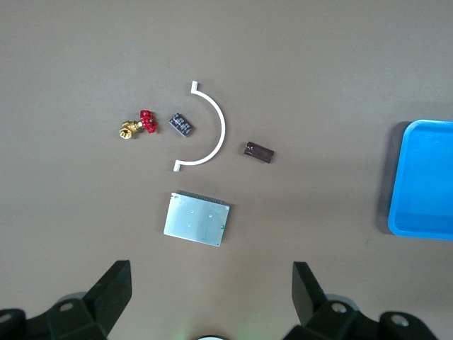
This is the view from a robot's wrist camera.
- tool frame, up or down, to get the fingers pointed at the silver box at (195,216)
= down
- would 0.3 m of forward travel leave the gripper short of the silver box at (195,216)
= Yep
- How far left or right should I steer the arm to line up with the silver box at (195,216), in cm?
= left by 6
